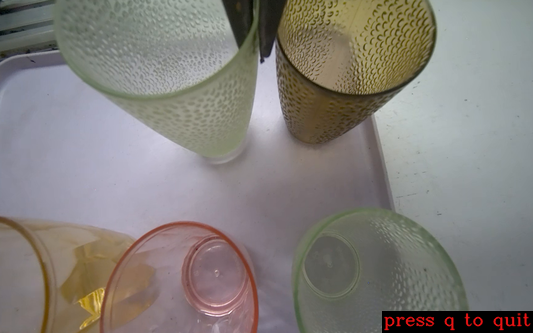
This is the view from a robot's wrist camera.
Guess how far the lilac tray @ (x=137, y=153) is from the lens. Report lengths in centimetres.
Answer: It's about 18.9 centimeters away.
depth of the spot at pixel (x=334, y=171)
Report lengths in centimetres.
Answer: I'd say 18.5 centimeters.
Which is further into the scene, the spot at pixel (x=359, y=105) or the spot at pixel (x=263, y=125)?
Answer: The spot at pixel (x=263, y=125) is further.
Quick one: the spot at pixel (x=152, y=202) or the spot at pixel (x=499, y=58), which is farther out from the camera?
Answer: The spot at pixel (x=499, y=58).
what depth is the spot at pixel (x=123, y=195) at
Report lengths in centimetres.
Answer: The depth is 18.1 centimeters.
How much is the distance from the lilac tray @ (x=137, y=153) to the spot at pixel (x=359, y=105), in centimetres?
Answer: My estimate is 18.9 centimeters.
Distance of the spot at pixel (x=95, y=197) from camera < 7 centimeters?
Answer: no
